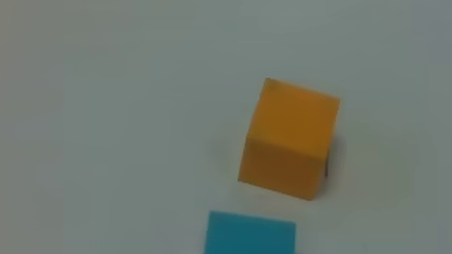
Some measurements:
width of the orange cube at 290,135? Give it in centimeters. Approximately 3.9 cm.
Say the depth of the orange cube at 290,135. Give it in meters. Approximately 0.402 m.
